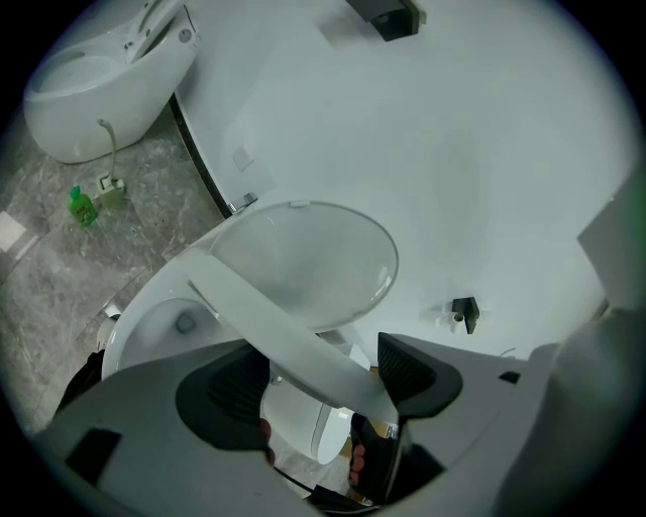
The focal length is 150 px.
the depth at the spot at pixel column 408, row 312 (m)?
0.686 m
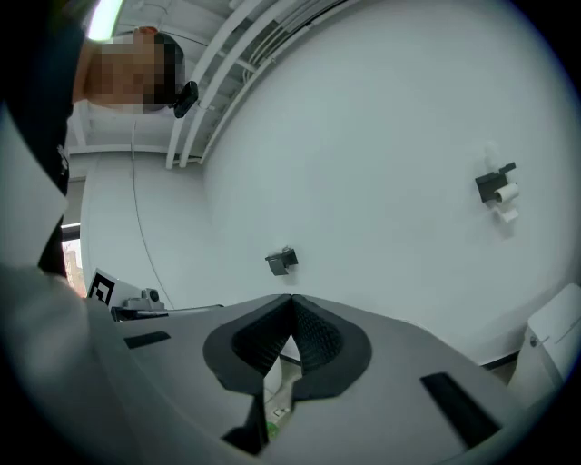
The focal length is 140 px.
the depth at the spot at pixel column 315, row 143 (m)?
0.651 m
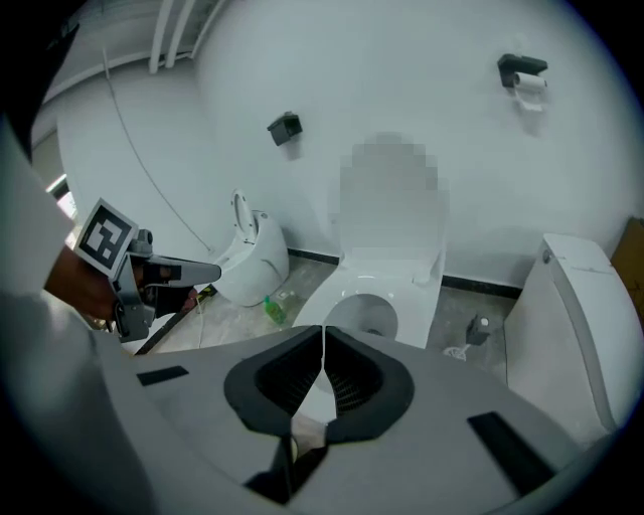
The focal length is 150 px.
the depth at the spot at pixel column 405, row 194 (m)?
0.384 m
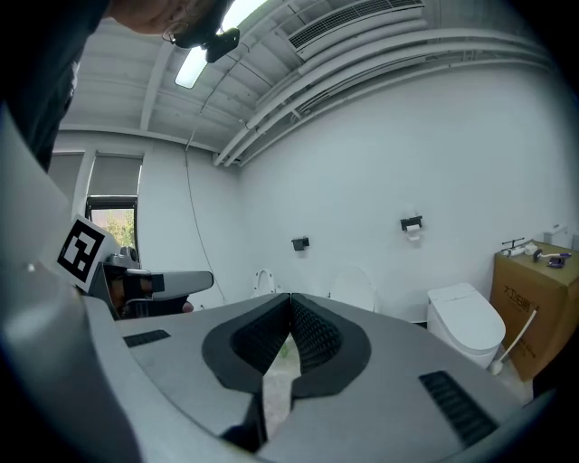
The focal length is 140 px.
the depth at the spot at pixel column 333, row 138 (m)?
1.292 m
